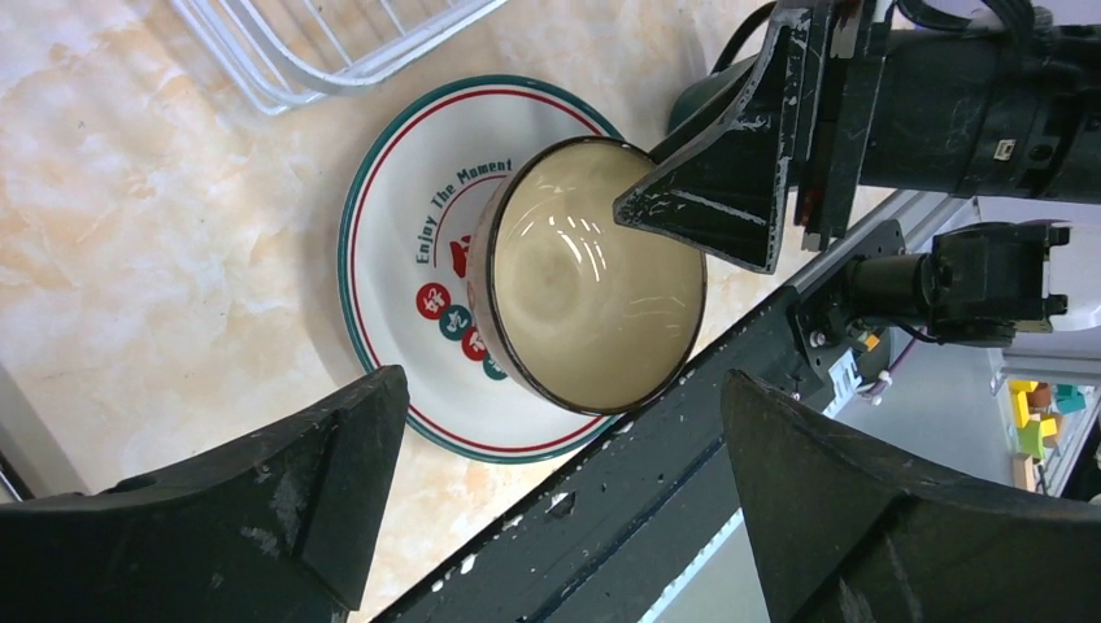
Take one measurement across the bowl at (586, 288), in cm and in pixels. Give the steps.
Actual size ~ 12.5 cm
Opposite edges: (522, 167), (648, 400)
Apparent size = sqrt((648 - 522)**2 + (400 - 167)**2) = 265 px
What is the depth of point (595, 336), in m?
0.310
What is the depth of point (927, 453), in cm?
60.4
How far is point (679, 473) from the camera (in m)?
0.387
